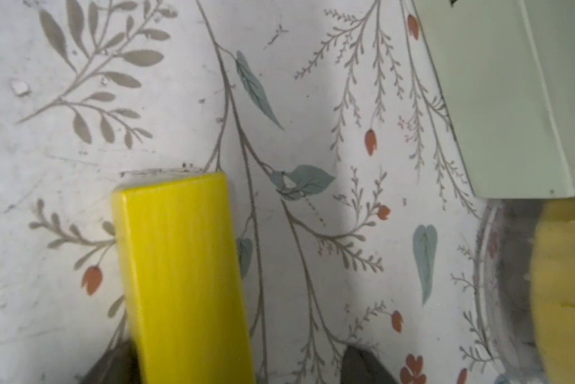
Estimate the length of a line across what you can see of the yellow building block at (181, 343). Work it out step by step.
Physical size ≈ 2.9 cm
Edge pixels: (137, 350), (248, 334)
Apparent size = √((248 - 137)² + (350 - 334)²) = 112 px
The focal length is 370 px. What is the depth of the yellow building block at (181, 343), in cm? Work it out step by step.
Distance = focal length · physical size / apparent size = 370 · 2.9 / 112 = 9.6 cm
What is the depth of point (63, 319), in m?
0.09
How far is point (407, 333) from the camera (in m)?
0.16
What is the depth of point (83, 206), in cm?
9.6
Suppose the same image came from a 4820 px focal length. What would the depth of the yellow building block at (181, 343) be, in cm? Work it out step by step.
Distance = focal length · physical size / apparent size = 4820 · 2.9 / 112 = 124.8 cm
